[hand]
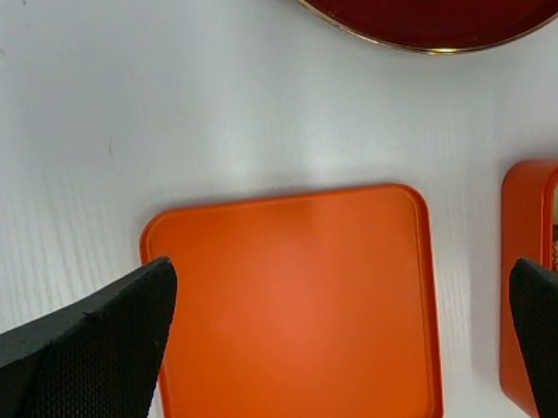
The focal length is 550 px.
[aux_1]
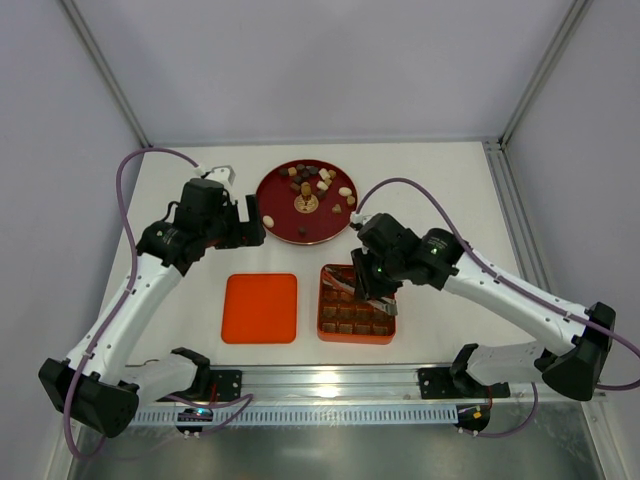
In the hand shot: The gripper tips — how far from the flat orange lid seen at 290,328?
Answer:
The flat orange lid seen at 290,328 is 23 cm away.
